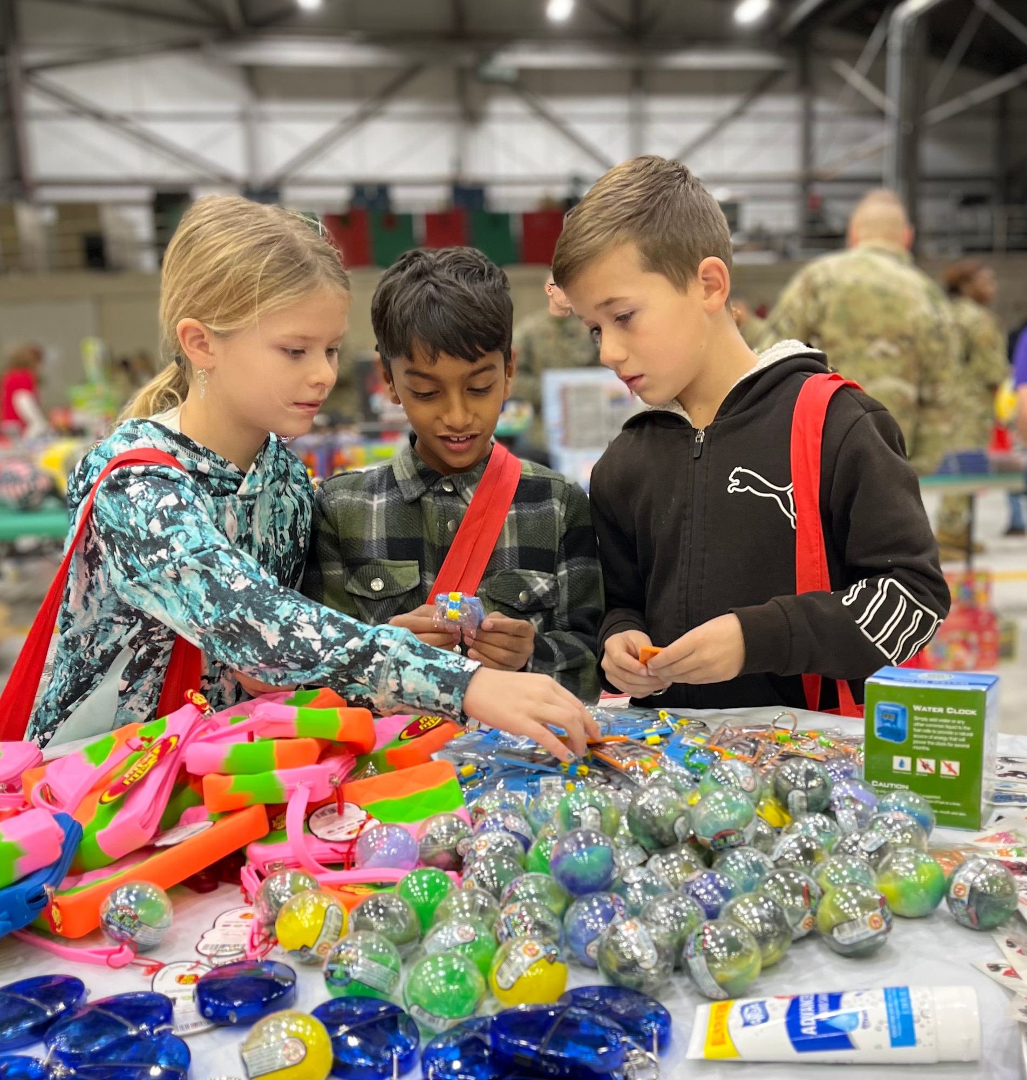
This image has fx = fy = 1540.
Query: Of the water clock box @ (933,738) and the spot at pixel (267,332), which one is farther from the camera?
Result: The spot at pixel (267,332) is the farther one.
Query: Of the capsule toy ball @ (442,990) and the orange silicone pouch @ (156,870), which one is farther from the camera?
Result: The orange silicone pouch is the farther one.
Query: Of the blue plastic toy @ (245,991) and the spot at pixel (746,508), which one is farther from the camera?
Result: The spot at pixel (746,508) is the farther one.
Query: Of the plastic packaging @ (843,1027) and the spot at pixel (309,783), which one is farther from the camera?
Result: The spot at pixel (309,783) is the farther one.
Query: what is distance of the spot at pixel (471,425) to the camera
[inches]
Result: Maybe 54.0 inches.
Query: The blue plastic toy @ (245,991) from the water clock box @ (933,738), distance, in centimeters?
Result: I'd say 48.6 centimeters.
